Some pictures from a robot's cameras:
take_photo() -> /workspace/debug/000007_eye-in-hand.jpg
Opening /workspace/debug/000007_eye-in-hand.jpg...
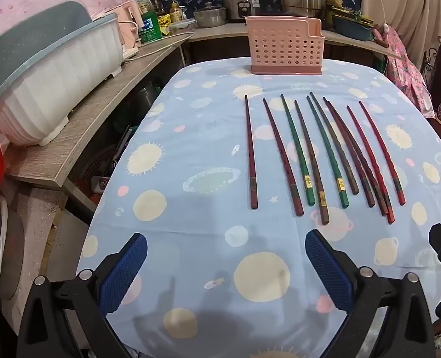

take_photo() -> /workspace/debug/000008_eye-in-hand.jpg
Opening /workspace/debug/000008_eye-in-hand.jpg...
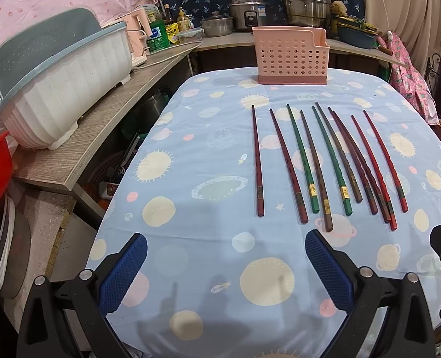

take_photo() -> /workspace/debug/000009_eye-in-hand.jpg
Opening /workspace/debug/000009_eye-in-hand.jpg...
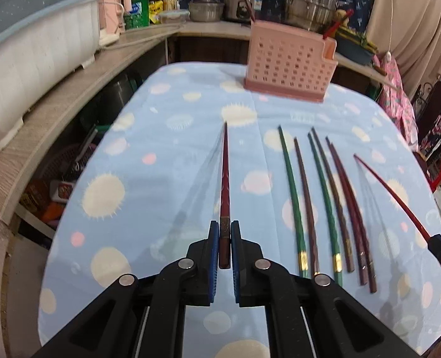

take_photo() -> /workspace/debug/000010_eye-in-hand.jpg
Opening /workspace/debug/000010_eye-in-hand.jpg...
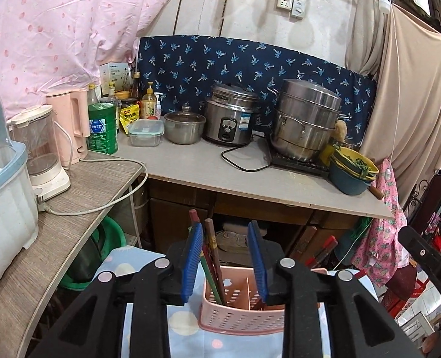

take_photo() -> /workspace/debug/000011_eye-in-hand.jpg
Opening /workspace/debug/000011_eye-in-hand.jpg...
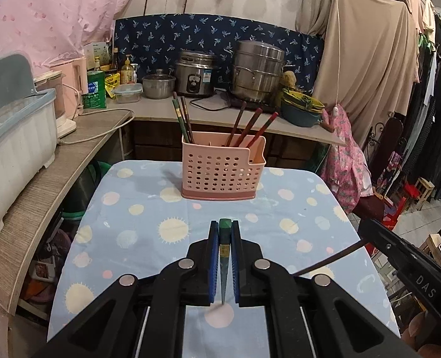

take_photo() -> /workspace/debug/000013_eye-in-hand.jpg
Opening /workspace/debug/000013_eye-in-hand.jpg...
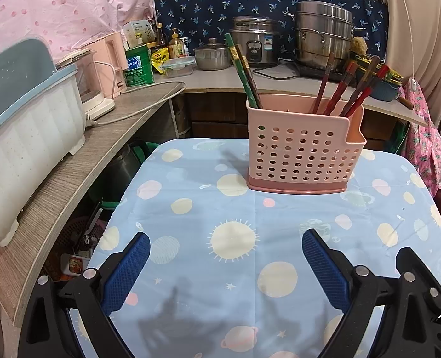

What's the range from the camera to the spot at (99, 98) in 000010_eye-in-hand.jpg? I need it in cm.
79.8 cm
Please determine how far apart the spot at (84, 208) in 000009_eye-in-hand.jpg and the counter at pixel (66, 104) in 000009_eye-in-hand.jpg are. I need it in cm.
18.1 cm
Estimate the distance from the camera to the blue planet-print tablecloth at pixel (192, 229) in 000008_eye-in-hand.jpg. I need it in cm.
22.5 cm
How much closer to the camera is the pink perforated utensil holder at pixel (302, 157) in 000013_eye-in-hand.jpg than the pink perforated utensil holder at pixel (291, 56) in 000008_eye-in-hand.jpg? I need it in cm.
10.8 cm
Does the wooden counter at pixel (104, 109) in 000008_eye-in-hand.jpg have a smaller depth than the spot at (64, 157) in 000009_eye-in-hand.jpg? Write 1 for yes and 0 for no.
1
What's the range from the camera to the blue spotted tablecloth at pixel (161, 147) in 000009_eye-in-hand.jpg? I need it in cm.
26.1 cm
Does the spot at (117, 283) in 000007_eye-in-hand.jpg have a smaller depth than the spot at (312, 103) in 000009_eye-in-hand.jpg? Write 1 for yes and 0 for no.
1
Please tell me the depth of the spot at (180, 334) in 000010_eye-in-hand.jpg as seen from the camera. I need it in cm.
25.3 cm
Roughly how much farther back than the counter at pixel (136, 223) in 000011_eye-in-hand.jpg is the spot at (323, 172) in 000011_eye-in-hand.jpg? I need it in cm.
68.2 cm
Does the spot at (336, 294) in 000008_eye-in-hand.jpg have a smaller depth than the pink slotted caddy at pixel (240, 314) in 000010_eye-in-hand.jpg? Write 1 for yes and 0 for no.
1
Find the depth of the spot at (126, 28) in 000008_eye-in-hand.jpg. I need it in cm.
37.4 cm
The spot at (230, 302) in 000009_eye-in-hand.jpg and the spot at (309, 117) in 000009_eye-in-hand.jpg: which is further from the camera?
The spot at (309, 117) in 000009_eye-in-hand.jpg
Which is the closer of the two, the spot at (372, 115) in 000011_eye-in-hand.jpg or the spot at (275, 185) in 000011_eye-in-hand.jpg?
The spot at (275, 185) in 000011_eye-in-hand.jpg
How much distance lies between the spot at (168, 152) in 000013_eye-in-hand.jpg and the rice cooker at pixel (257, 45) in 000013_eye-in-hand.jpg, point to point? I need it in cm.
67.8 cm
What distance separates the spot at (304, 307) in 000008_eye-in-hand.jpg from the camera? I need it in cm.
14.4 cm
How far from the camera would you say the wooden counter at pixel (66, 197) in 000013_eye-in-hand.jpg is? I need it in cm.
25.3 cm
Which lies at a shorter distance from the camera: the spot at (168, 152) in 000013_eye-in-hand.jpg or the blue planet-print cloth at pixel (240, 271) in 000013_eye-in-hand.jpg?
The blue planet-print cloth at pixel (240, 271) in 000013_eye-in-hand.jpg
